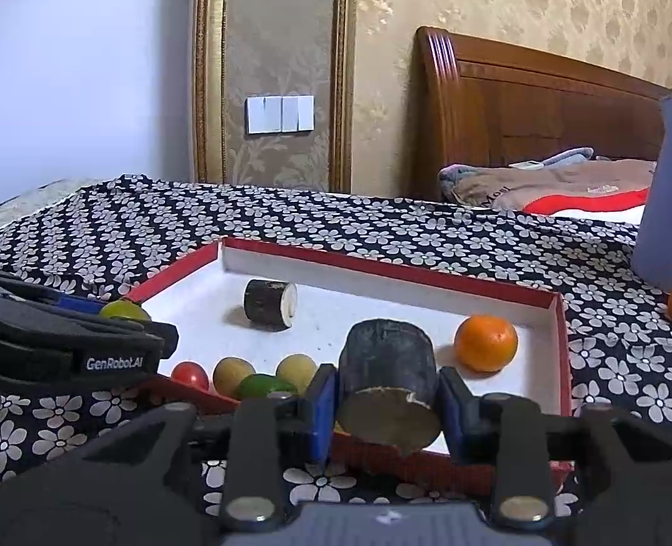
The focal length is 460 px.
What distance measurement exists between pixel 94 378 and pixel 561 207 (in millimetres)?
1115

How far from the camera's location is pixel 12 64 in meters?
0.827

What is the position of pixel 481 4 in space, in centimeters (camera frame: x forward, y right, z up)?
(128.7, 45.3, 87.9)

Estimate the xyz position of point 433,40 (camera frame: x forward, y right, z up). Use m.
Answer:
(1.204, 0.268, 0.672)

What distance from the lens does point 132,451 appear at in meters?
0.075

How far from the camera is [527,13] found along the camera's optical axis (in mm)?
1375

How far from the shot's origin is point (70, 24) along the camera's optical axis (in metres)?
0.867

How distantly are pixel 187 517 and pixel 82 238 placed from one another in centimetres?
60.5

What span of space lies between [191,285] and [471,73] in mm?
1176

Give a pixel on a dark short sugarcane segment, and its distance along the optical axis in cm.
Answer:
(389,385), 12.1 cm

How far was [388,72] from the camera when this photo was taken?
124.3 centimetres

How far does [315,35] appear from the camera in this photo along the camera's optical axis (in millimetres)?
1078

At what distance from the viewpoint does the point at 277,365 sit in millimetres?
327

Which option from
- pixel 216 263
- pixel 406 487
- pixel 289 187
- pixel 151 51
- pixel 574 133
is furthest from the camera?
pixel 574 133

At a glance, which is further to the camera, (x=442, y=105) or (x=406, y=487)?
(x=442, y=105)

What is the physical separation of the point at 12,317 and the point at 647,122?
7.707ft

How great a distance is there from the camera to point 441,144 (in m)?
1.242

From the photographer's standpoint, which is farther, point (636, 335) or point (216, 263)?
point (216, 263)
